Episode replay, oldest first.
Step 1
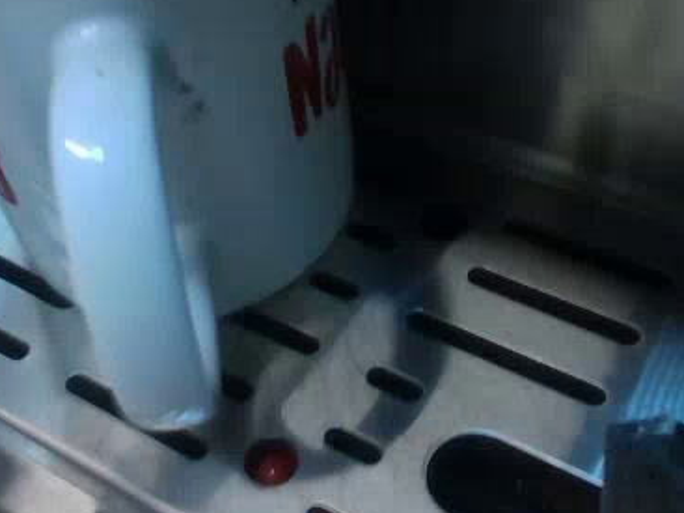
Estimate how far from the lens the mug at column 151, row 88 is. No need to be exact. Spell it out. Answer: seven inches
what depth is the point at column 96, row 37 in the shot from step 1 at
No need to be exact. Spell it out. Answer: seven inches
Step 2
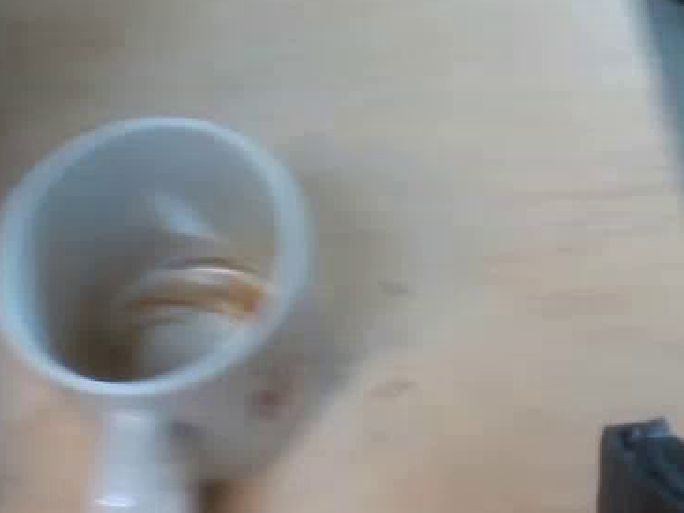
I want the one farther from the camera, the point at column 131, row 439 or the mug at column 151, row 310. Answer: the mug at column 151, row 310
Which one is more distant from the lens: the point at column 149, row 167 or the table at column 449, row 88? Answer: the table at column 449, row 88
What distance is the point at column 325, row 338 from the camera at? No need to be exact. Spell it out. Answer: fifteen inches
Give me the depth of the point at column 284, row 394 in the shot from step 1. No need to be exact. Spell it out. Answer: nine inches
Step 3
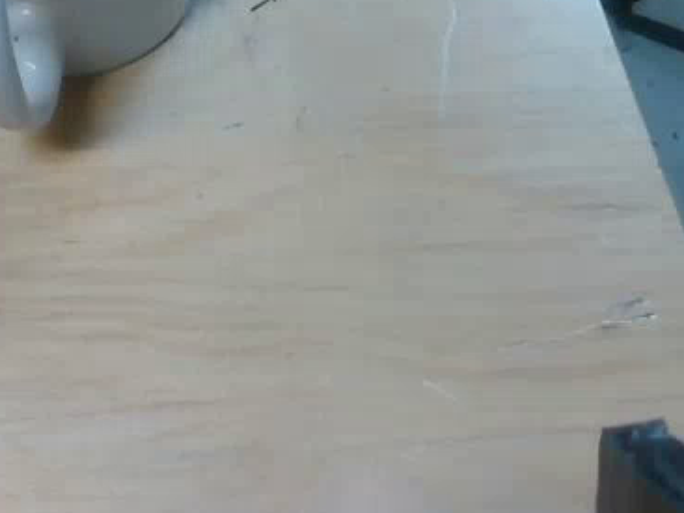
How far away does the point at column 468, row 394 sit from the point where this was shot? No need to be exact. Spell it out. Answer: twelve inches
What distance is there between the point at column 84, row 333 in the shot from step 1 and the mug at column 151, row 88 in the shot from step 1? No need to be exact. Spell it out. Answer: three inches
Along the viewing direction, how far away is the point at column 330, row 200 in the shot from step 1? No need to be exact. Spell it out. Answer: ten inches
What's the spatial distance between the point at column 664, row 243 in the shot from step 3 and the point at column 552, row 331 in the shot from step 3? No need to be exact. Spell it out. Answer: two inches
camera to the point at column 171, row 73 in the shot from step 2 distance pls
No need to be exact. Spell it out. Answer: seventeen inches
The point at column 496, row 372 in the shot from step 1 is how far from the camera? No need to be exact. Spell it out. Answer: nine inches
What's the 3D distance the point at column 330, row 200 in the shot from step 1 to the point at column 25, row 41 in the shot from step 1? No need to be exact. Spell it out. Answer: three inches
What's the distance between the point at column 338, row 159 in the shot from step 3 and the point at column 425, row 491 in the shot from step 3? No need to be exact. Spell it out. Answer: four inches
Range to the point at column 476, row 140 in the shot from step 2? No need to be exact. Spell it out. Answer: seventeen inches
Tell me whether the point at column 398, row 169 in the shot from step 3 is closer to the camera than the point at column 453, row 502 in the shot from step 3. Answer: no
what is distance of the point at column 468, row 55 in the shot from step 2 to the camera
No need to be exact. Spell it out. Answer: seventeen inches
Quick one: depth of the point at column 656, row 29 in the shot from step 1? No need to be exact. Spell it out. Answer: nine inches
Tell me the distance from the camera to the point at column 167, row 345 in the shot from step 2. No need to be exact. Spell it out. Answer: fifteen inches
